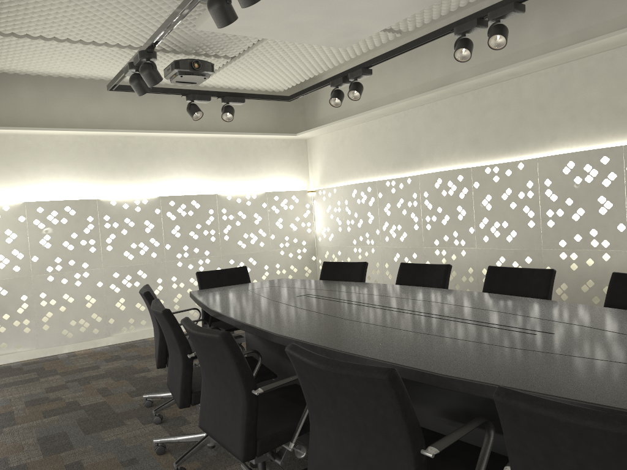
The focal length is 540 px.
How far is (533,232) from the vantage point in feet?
12.8

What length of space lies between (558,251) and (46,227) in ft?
13.8

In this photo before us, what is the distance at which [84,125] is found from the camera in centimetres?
514

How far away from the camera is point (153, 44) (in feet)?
9.43

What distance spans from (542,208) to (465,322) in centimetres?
205

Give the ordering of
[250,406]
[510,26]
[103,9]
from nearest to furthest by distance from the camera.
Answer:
[250,406] → [103,9] → [510,26]

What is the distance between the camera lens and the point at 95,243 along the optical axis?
16.6 ft

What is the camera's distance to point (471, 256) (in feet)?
14.5

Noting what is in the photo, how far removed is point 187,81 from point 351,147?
201 cm

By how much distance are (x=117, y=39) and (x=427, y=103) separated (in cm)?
258

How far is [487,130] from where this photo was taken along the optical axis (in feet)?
14.0

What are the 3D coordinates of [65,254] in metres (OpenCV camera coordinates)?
(-2.25, 0.18, 4.93)

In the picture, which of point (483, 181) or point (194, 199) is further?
point (194, 199)

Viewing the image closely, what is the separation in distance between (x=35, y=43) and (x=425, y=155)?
3.22m

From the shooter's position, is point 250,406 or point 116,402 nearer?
point 250,406

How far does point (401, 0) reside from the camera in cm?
271

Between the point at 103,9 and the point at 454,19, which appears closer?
the point at 103,9

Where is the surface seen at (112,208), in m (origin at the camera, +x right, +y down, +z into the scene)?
(-1.91, -0.25, 5.15)

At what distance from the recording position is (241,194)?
232 inches

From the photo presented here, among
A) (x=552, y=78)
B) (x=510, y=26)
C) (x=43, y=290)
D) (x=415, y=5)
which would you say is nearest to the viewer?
(x=415, y=5)

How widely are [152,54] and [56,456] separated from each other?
214cm

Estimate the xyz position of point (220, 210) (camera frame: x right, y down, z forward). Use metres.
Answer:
(-0.98, -0.26, 5.74)

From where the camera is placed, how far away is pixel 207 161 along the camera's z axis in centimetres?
580
